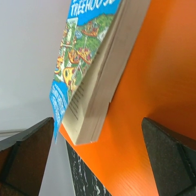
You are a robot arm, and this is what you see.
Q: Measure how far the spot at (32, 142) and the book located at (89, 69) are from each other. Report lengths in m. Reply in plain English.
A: Measured point to point, the spot at (32, 142) and the book located at (89, 69) are 0.101 m apart.
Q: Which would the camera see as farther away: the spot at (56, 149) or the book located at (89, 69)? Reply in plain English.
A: Between the spot at (56, 149) and the book located at (89, 69), the more distant from the lens is the spot at (56, 149).
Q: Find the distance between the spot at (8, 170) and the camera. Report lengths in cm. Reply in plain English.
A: From the viewpoint of this photo, the spot at (8, 170) is 7.5 cm away.
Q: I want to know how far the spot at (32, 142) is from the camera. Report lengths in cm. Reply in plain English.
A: Relative to the camera, the spot at (32, 142) sits at a depth of 10.1 cm.
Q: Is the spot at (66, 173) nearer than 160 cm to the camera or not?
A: yes
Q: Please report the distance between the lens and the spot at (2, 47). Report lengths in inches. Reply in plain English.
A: The depth of the spot at (2, 47) is 13.8 in.
